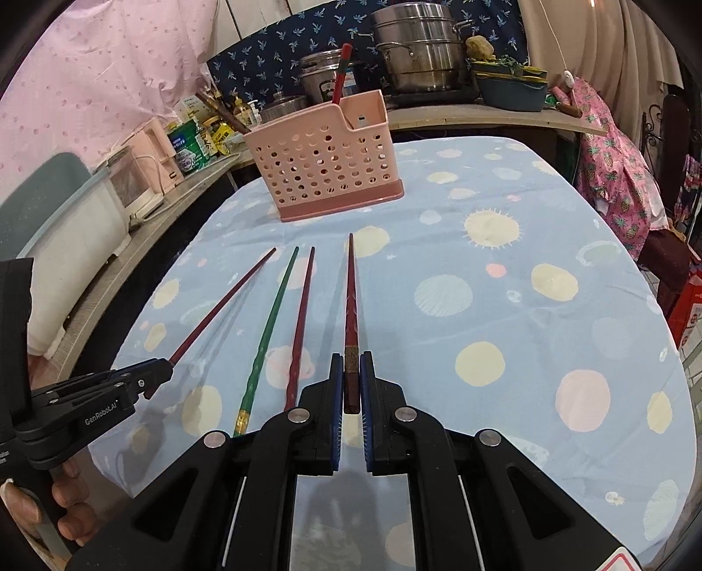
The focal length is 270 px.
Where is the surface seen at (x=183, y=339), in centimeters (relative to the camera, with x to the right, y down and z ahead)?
(-19.9, 5.2, 27.1)

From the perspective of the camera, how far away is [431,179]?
1.190ft

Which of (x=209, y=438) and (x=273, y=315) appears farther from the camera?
(x=273, y=315)

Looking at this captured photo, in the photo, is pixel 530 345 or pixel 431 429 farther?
pixel 530 345

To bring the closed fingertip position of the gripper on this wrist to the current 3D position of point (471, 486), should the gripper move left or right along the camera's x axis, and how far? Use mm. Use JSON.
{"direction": "right", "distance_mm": 32}

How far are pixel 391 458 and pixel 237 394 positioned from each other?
183 millimetres

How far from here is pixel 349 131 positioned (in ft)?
0.926

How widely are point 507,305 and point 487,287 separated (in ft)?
0.084

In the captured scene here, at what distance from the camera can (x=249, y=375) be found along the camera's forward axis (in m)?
0.214

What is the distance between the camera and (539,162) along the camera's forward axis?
344 millimetres

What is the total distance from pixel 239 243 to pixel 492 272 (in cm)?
34.4

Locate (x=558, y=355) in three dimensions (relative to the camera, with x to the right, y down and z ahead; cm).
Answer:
(14.6, 4.3, 15.0)

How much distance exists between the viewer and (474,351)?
0.177 m

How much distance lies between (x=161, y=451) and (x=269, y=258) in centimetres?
25.7

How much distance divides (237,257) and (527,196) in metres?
0.402

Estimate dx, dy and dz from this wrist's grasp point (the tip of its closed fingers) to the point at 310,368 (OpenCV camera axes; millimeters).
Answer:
(-34, 21, 77)

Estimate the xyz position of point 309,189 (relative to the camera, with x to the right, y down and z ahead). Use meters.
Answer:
(-0.059, -0.142, 0.347)

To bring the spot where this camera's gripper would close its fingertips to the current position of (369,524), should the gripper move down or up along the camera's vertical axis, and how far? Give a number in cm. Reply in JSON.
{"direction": "down", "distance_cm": 9.7}

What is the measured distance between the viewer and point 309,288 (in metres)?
0.269

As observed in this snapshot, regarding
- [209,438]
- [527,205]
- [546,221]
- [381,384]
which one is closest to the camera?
[209,438]

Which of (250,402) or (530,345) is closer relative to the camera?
(530,345)

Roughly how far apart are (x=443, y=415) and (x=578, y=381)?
10.2 cm

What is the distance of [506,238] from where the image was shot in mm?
241

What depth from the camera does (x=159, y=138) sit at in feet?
1.790

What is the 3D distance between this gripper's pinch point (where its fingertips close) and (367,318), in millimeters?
98

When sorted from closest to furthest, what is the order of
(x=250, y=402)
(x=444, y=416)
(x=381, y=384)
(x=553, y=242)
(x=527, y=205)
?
(x=381, y=384) → (x=444, y=416) → (x=250, y=402) → (x=553, y=242) → (x=527, y=205)

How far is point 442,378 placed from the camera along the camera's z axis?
171 mm
